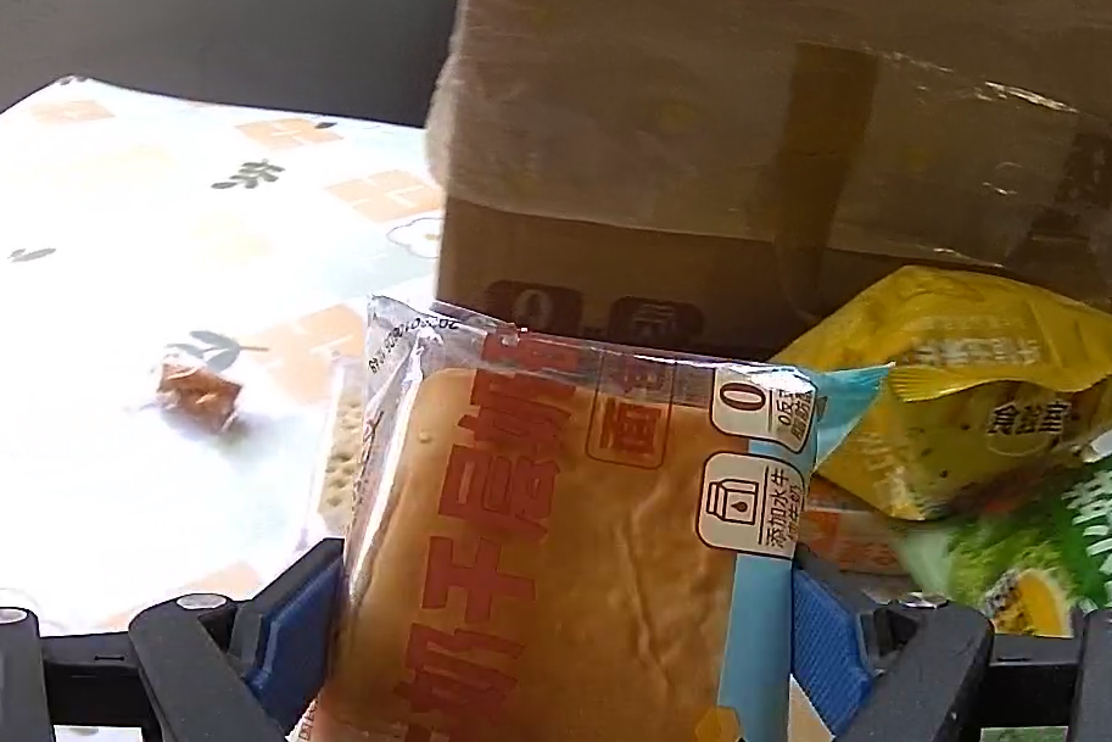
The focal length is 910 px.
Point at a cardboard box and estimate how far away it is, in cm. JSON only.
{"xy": [820, 31], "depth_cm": 25.1}
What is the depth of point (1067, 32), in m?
0.246
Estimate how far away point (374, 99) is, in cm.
146.5
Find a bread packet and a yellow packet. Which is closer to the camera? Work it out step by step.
Bread packet: at (551, 551), depth: about 11.8 cm
Yellow packet: at (978, 397), depth: about 21.1 cm
Depths: 11.8 < 21.1
Answer: bread packet
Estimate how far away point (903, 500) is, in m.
0.236
